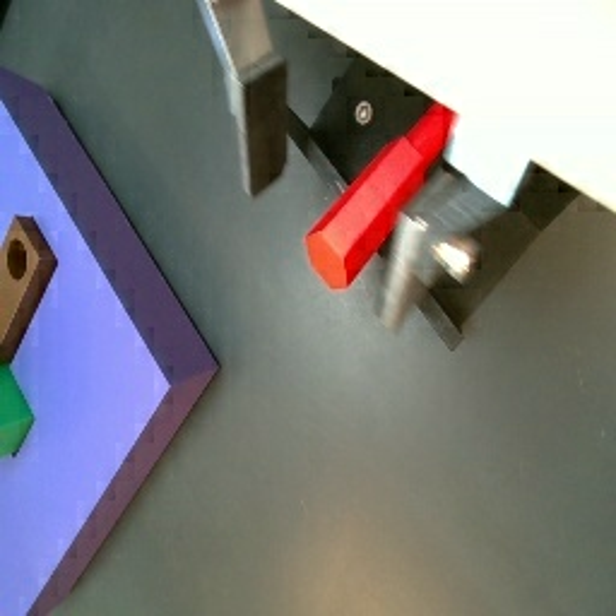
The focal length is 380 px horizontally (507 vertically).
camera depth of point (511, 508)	19.9 centimetres
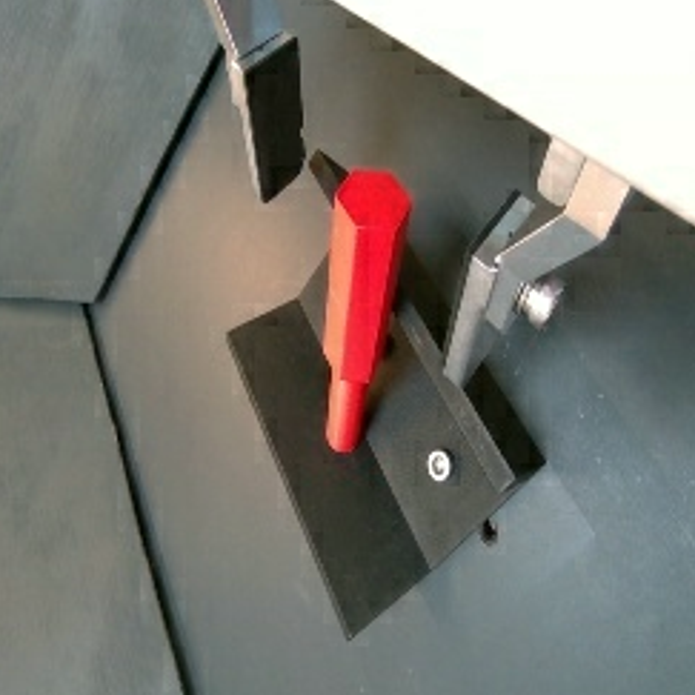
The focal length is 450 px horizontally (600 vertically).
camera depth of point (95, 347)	36.0 centimetres
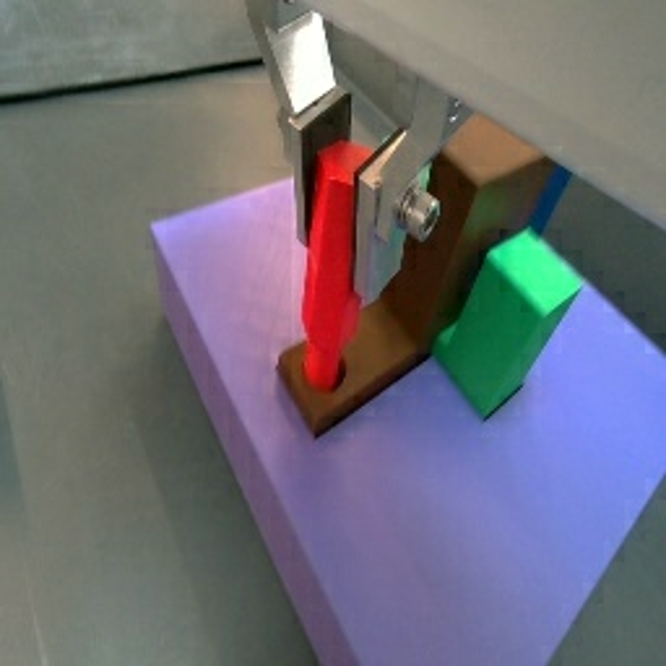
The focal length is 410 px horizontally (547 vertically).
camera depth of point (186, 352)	23.5 centimetres
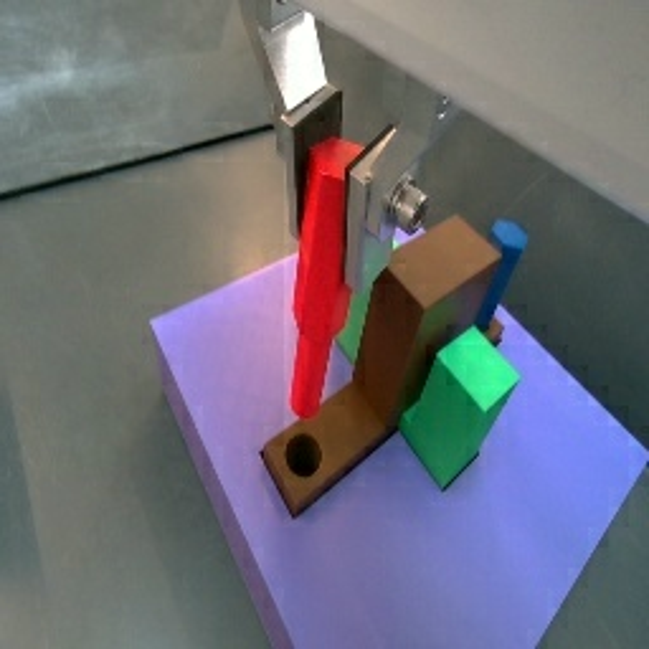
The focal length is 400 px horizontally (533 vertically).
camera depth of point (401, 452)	22.4 centimetres
